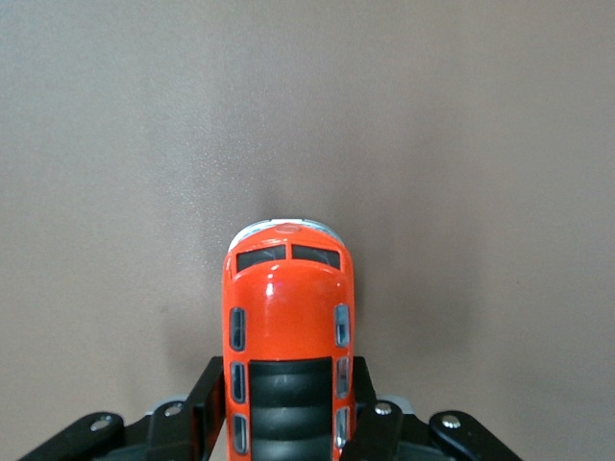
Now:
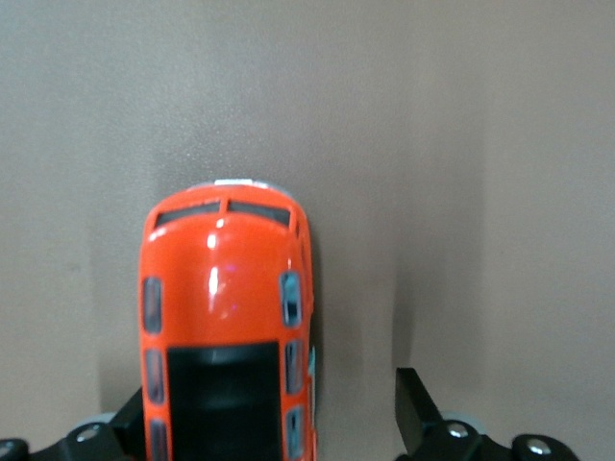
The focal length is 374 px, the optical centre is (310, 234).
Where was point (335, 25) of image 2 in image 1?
[373, 99]
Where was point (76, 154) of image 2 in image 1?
[163, 217]
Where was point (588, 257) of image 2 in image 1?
[595, 285]
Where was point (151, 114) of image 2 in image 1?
[222, 182]
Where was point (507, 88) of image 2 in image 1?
[521, 144]
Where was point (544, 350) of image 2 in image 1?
[557, 365]
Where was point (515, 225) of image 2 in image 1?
[530, 260]
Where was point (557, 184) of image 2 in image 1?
[567, 224]
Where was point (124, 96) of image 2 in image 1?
[200, 168]
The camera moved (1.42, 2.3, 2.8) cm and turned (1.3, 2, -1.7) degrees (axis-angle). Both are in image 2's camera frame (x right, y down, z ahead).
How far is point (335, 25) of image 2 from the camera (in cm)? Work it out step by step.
Same point in image 1: (373, 99)
Lens distortion: small
With the camera's turn undone = (373, 99) rotated by (-1.3, -2, 1.7) degrees = (363, 111)
Shift in y = 111 - 25 = 86 px
Pixels from centre = 111 - 234 = -123 px
Depth = (focal length · move down - pixels from centre · move ahead) / shift = (374 · 2.3 - (-123) · 2.8) / 86 = (860.2 - (-344.4)) / 86 = 1204.6 / 86 = 14.0 cm
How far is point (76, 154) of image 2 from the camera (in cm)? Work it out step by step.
Same point in image 1: (163, 217)
Lens distortion: small
With the camera's turn undone = (163, 217) rotated by (-1.3, -2, 1.7) degrees = (148, 221)
Shift in x = 148 - 76 = 72 px
Pixels from centre = 148 - 310 = -162 px
Depth = (focal length · move right - pixels from centre · move ahead) / shift = (374 · 1.42 - (-162) · 2.8) / 72 = (531.08 - (-453.6)) / 72 = 984.68 / 72 = 13.7 cm
